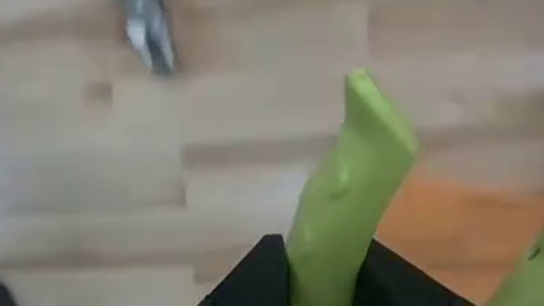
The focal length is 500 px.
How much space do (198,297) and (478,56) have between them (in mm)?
254

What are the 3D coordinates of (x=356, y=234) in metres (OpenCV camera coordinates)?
(0.017, 0.016, 0.099)

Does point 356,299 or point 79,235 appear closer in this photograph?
point 356,299

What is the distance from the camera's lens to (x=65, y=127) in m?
0.354

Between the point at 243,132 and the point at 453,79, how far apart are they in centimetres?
14.4

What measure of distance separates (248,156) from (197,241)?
7.2 centimetres

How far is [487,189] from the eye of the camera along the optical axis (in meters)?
0.325

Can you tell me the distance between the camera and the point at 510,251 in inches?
12.64

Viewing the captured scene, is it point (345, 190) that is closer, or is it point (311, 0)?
point (345, 190)

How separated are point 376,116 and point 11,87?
1.072ft

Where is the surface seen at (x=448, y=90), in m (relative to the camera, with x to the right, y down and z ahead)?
(0.116, -0.041, 0.332)

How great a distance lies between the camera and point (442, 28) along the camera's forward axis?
0.329 metres

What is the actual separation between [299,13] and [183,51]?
83 millimetres

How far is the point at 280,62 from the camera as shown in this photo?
345 mm

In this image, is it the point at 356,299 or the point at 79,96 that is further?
the point at 79,96

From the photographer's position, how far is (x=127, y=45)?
1.132 feet

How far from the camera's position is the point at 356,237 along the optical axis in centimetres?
9.9

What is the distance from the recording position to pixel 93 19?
344mm

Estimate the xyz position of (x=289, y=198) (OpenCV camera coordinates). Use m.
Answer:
(0.012, 0.032, 0.352)

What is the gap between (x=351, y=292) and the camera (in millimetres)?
101

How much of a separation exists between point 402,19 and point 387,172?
25.8 cm
